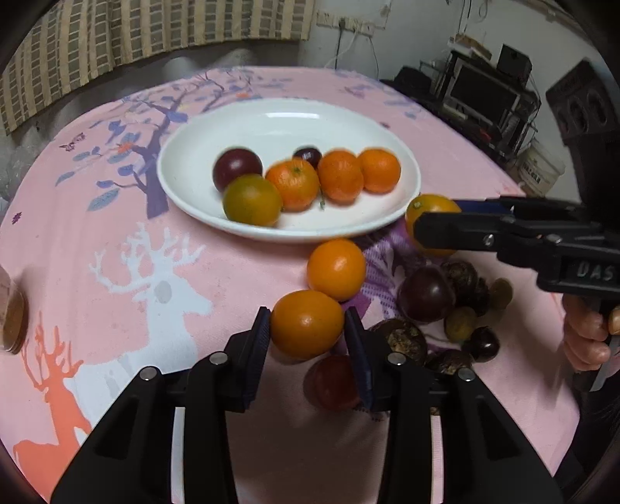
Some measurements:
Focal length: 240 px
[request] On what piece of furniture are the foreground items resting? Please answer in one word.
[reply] Table
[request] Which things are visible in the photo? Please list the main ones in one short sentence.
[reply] There are orange citrus fruits, a yellow-green fruit, dark round fruits, a white plate, a patterned pink tablecloth and two black grippers.
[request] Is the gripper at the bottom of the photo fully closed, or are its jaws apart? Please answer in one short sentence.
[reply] Its jaws are apart, with an object between the fingertips.
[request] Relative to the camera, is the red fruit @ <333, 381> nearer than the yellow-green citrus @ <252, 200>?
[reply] yes
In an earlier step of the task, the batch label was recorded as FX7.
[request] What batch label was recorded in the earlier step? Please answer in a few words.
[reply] Batch label FX7
